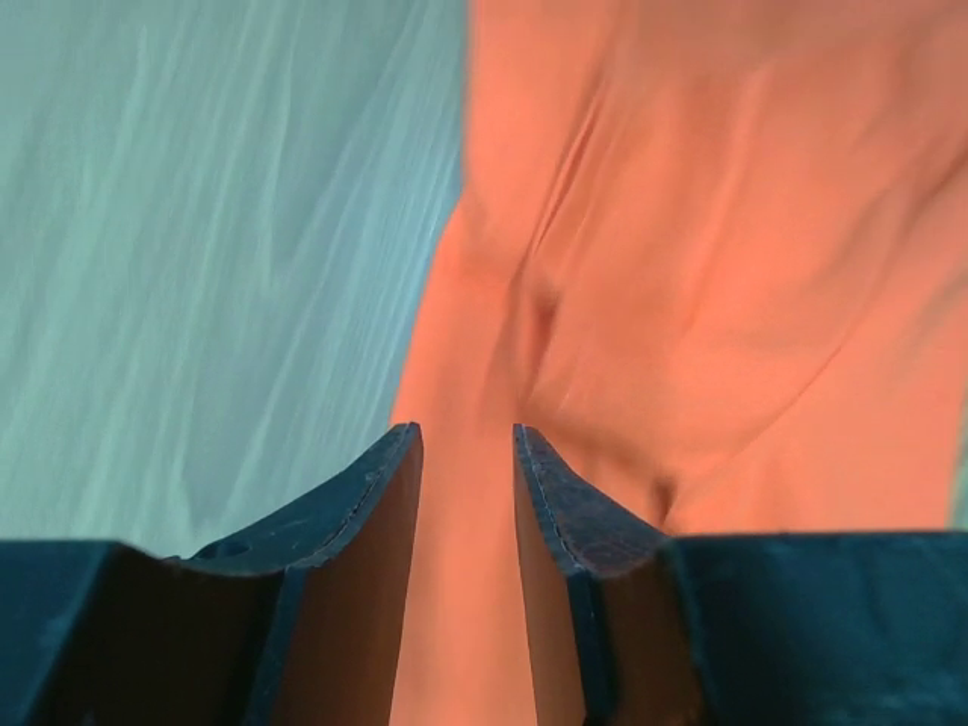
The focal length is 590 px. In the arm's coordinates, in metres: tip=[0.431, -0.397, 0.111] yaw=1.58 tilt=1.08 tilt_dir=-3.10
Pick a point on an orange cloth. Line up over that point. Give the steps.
Orange cloth: at (701, 271)
Spot straight below the gripper: (486, 453)
Gap right in the picture ≈ 0.089 m
Gap up in the picture ≈ 0.074 m
Picture right, in the arm's axes = (cos(yaw), sin(yaw)) = (cos(1.58), sin(1.58)) = (-0.009, 1.000)
Picture up, in the arm's axes = (-sin(yaw), cos(yaw)) = (-1.000, -0.009)
Move = gap right * picture right + gap up * picture up = 0.089 * (-0.009, 1.000) + 0.074 * (-1.000, -0.009) = (-0.075, 0.088) m
New position = tip + move = (0.431, -0.397) + (-0.075, 0.088) = (0.356, -0.309) m
Distance to move = sqrt((-0.075)^2 + 0.088^2) = 0.116 m
Already lined up (within 0.02 m)? 0.116 >= 0.02, so no
